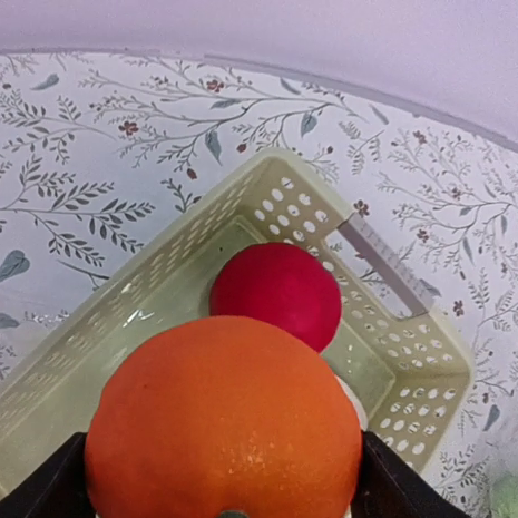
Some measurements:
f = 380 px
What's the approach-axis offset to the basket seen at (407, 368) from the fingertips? approx. 14 centimeters
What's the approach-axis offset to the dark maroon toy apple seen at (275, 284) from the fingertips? approx. 12 centimeters
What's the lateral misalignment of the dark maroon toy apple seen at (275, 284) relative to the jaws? right 3 centimeters
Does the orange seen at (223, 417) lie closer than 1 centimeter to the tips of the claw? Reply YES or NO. NO
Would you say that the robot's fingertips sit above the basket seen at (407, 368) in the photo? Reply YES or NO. NO
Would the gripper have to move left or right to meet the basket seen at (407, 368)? right
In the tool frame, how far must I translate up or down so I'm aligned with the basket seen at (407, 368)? down 10 centimeters
